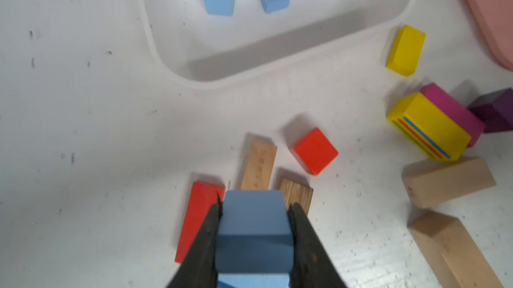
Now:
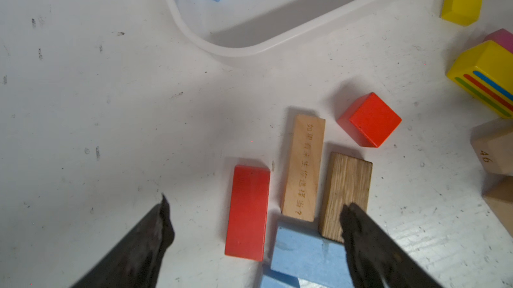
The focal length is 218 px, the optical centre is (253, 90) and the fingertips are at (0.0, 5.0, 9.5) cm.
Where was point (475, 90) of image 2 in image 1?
[407, 132]
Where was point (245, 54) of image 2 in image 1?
[207, 88]
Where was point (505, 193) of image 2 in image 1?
[423, 226]
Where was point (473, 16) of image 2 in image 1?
[410, 69]
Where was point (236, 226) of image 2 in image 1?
[188, 236]
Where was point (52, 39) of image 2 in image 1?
[45, 51]
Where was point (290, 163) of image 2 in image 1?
[242, 183]
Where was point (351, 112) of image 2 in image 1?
[297, 143]
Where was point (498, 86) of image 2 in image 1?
[422, 132]
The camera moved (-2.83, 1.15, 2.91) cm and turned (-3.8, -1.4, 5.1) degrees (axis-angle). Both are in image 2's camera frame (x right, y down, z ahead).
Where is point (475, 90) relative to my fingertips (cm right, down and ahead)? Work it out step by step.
In image 1: (407, 132)
Lens distortion: small
Corrected for the turn = (407, 132) rotated by (3.8, 1.4, -5.1) degrees = (416, 104)
Shift in x = 416 - 475 = -59 px
Pixels from centre = 416 - 253 = 163 px
Depth = (focal length * move right - pixels from centre * move ahead) / shift = (218 * (-2.83) - 163 * 2.91) / (-59) = (-616.94 - 474.33) / (-59) = -1091.27 / (-59) = 18.5 cm
Right of the camera = (x - centre x) * depth / focal length = (475 - 253) * 18.5 / 218 = 18.8 cm
Down from the camera = (y - centre y) * depth / focal length = (90 - 90) * 18.5 / 218 = 0.0 cm
From the fingertips = (right, down, depth) - fingertips = (18.8, 0.0, 18.5) - (0.0, 5.0, 9.5) = (18.8, -5.0, 9.0) cm
Between the fingers? no
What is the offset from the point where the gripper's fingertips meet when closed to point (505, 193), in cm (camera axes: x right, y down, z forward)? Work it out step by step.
In image 1: (423, 226)
Lens distortion: small
Corrected for the turn = (423, 226) rotated by (3.8, 1.4, -5.1) degrees = (436, 194)
Shift in x = 436 - 505 = -69 px
Pixels from centre = 436 - 253 = 183 px
Depth = (focal length * move right - pixels from centre * move ahead) / shift = (218 * (-2.83) - 183 * 2.91) / (-69) = (-616.94 - 532.53) / (-69) = -1149.47 / (-69) = 16.7 cm
Right of the camera ≈ 19.3 cm
Down from the camera ≈ 7.5 cm
From the fingertips = (right, down, depth) - fingertips = (19.3, 7.5, 16.7) - (0.0, 5.0, 9.5) = (19.3, 2.5, 7.2) cm
Between the fingers? no
